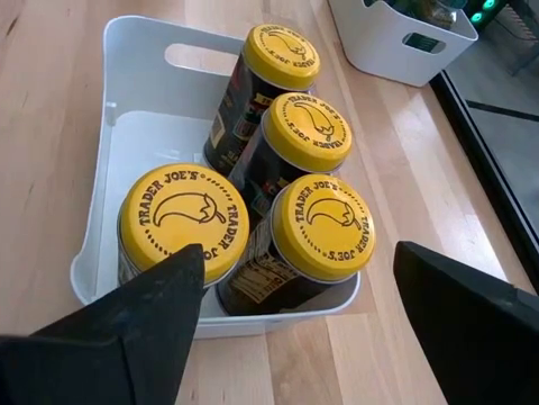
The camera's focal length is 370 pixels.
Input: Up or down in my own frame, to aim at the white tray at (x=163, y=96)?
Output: up
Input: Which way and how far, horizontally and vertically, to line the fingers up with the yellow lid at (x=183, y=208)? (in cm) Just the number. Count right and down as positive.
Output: [-4.0, -0.5]
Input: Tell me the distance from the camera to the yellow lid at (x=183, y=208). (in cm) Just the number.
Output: 13.9
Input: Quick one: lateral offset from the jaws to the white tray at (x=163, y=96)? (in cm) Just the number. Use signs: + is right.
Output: -8.9
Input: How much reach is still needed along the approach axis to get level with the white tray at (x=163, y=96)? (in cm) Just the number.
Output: 20.1
